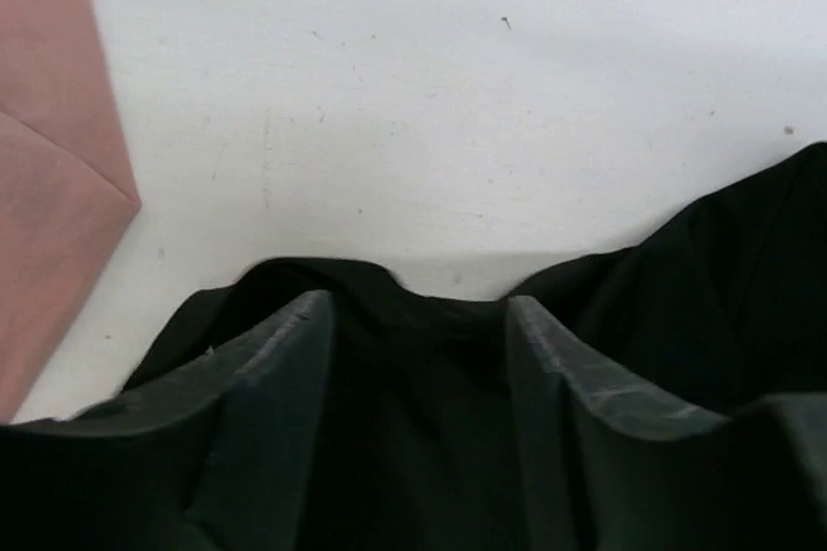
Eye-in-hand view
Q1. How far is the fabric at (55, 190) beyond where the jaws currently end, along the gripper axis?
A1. Roughly 0.125 m

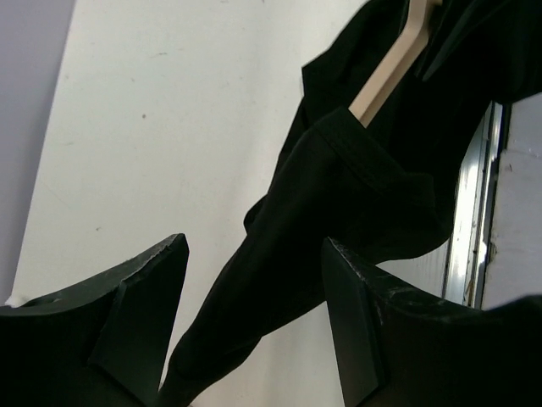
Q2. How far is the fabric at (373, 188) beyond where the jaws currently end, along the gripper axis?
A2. Roughly 0.010 m

